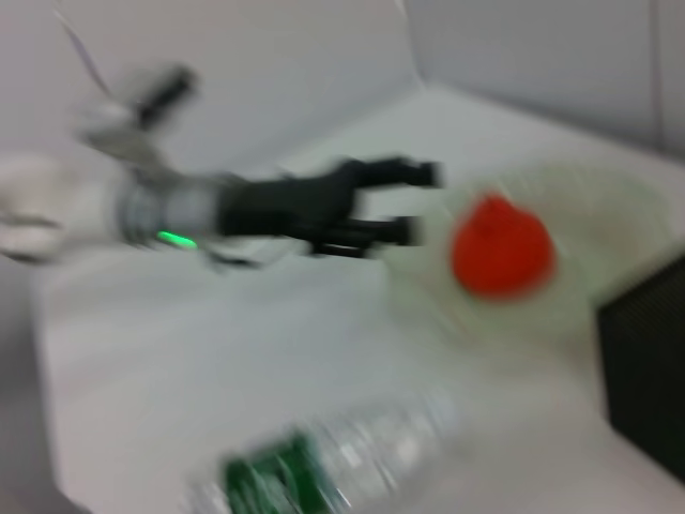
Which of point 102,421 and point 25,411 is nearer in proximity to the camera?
point 102,421

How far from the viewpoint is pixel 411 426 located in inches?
17.15

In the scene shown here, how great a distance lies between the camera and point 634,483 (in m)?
0.362

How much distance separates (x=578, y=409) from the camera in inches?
16.03

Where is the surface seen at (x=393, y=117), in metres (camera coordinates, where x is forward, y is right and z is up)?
(0.815, 0.055, 0.178)

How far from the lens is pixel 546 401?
419mm

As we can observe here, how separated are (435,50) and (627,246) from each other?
0.488 metres

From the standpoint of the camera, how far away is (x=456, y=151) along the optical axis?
27.52 inches

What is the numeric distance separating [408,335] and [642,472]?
7.48 inches

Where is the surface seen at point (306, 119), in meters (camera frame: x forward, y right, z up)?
(0.896, -0.060, 0.192)

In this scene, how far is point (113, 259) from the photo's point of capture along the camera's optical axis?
0.741m

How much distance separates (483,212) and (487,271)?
0.046m

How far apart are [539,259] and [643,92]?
0.238 meters

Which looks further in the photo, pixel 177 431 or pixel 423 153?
pixel 423 153

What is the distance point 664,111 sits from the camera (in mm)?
612

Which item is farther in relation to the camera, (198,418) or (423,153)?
(423,153)

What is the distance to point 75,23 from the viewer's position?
0.763m
